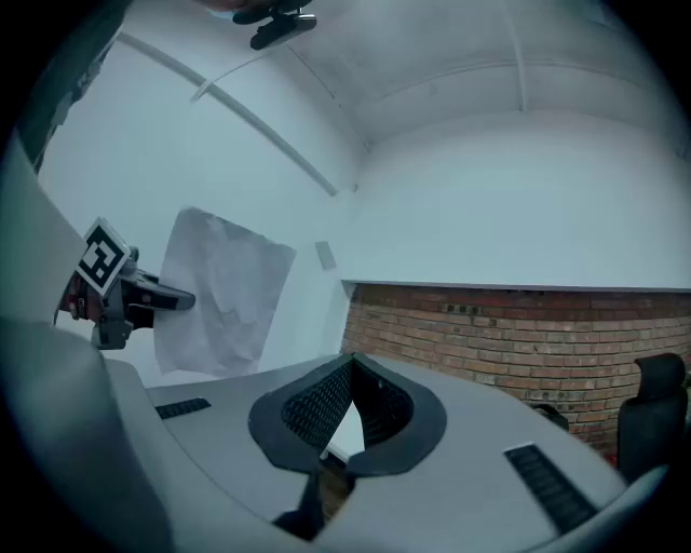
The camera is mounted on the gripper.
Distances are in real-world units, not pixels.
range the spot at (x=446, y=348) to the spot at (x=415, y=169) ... 51.2 inches
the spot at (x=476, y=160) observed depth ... 32.2 inches
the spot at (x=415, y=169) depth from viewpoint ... 44.3 inches
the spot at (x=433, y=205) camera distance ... 36.7 inches
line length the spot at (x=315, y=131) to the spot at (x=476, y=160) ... 48.7 inches
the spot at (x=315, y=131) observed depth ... 41.5 inches
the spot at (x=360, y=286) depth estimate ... 49.9 inches
